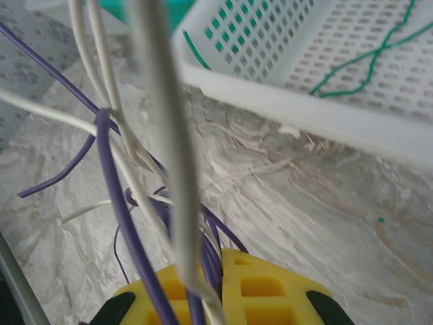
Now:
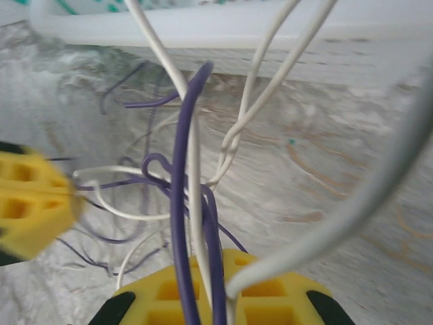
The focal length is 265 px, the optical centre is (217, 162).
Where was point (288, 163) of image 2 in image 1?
[375, 240]
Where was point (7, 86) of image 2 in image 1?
[92, 90]
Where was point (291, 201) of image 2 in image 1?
[373, 279]
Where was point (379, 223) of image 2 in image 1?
out of view
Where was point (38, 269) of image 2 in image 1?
[94, 271]
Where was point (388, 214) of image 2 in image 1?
out of view
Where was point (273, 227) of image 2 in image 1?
[351, 300]
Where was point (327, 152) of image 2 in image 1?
[420, 240]
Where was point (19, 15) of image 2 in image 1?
[117, 31]
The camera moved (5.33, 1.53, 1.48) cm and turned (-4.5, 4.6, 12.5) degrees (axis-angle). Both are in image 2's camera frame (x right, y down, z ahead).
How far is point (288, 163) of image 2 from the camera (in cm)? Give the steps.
In image 1: (375, 240)
Lens distortion: small
With the camera's turn undone = (375, 240) rotated by (4.5, -4.6, -12.5) degrees = (356, 184)
Disparity in x = 356 - 288 = 68 px
Pixels from centre = 356 - 217 = 139 px
Depth = (focal length * move right - pixels from centre * move ahead) / disparity = (265 * 5.33 - 139 * 1.48) / 68 = (1412.45 - 205.72) / 68 = 1206.73 / 68 = 17.7 cm
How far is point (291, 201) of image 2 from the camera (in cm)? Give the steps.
In image 1: (373, 279)
Lens distortion: small
With the camera's turn undone = (373, 279) rotated by (4.5, -4.6, -12.5) degrees = (360, 219)
Disparity in x = 360 - 291 = 69 px
Pixels from centre = 360 - 217 = 143 px
Depth = (focal length * move right - pixels from centre * move ahead) / disparity = (265 * 5.33 - 143 * 1.48) / 69 = (1412.45 - 211.64) / 69 = 1200.81 / 69 = 17.4 cm
